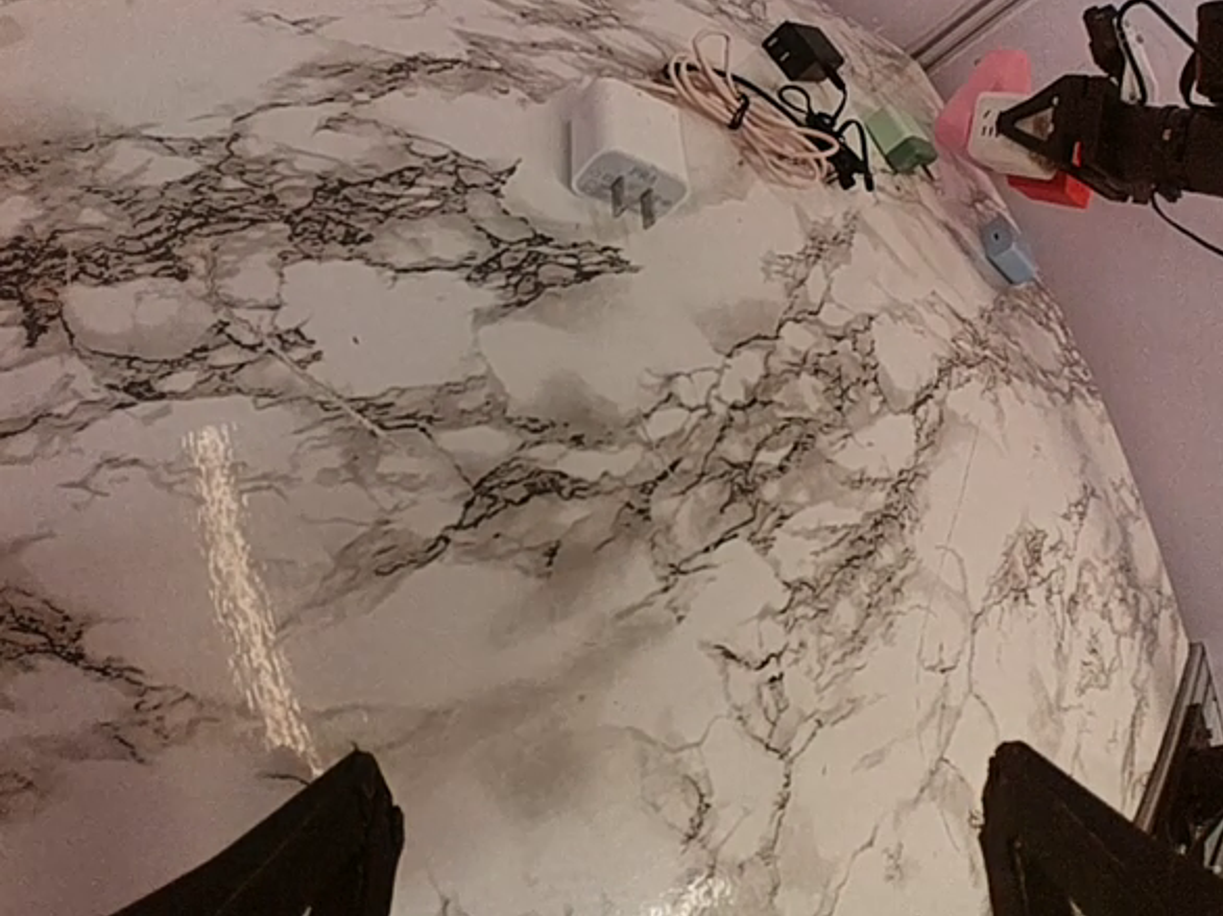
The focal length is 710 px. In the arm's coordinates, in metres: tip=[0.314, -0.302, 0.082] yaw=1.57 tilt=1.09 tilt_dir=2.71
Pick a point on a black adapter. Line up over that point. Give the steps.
Black adapter: pixel (804, 53)
Going straight down, the gripper lands at: (484, 789)
Error right in the image ≈ 0.145 m
Error up in the image ≈ 0.409 m
Image right, in the arm's axes = (cos(yaw), sin(yaw)) = (cos(1.57), sin(1.57)) = (0.001, 1.000)
Image up, in the arm's axes = (-sin(yaw), cos(yaw)) = (-1.000, 0.001)
Move = error right × image right + error up × image up = 0.145 × (0.001, 1.000) + 0.409 × (-1.000, 0.001) = (-0.409, 0.145) m
New position = tip + move = (0.314, -0.302) + (-0.409, 0.145) = (-0.095, -0.157) m
Distance to move = √((-0.409)² + 0.145²) = 0.434 m
Lined up before moving (within 0.02 m)? 0.434 ≥ 0.02, so no
